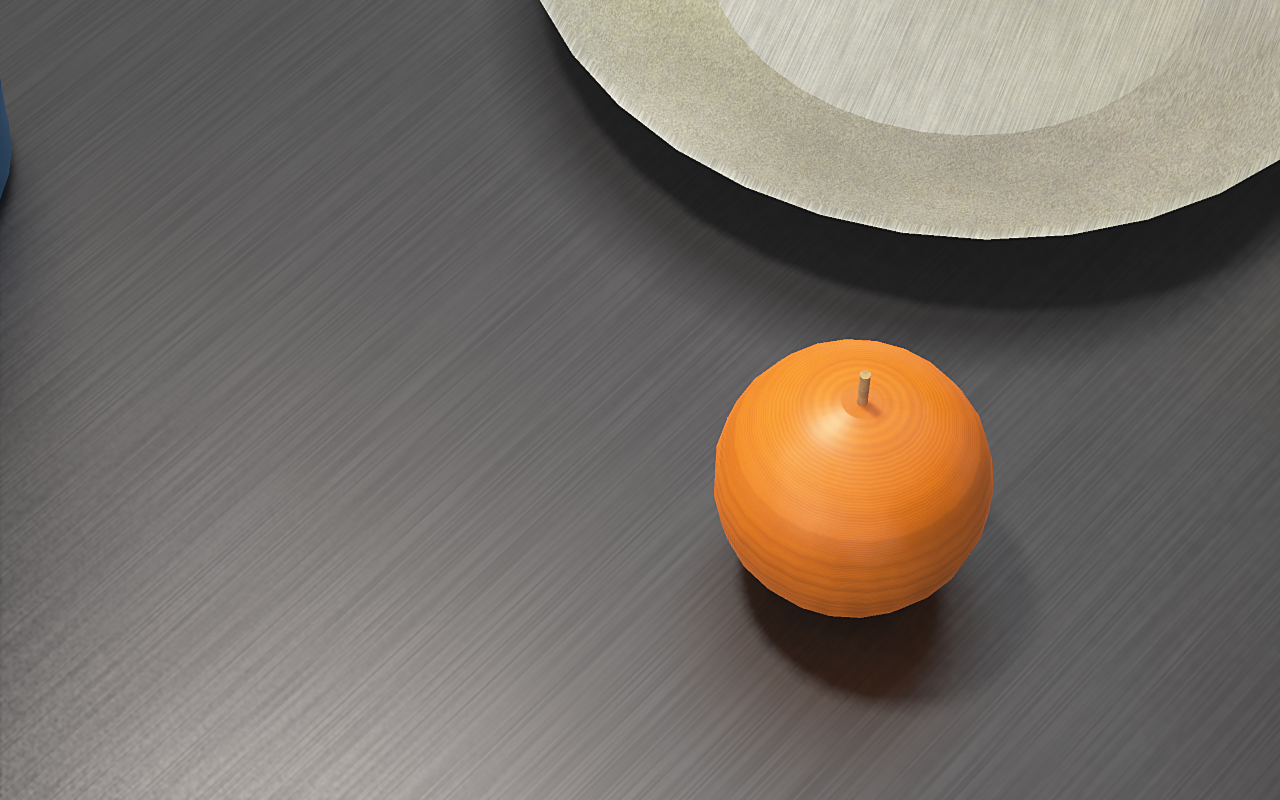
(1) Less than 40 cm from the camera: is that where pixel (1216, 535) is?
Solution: No
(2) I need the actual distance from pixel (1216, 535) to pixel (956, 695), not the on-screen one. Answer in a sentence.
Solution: Pixel (956, 695) lies at a distance from pixel (1216, 535) of about 7.9 cm.
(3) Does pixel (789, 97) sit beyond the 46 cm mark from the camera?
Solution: Yes
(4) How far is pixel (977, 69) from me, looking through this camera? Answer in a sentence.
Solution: Pixel (977, 69) sits 91.6 cm from the camera.
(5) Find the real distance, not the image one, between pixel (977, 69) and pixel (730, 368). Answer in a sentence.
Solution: Between pixel (977, 69) and pixel (730, 368), the distance is 11.6 cm.
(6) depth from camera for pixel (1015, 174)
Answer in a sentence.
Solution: Along the camera's viewing axis, pixel (1015, 174) is 88.6 cm out.
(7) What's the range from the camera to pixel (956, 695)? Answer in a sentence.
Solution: The z-distance from the camera to pixel (956, 695) is 80.6 cm.
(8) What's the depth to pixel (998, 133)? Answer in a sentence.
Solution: From the viewpoint of this photo, pixel (998, 133) is 90.3 cm away.
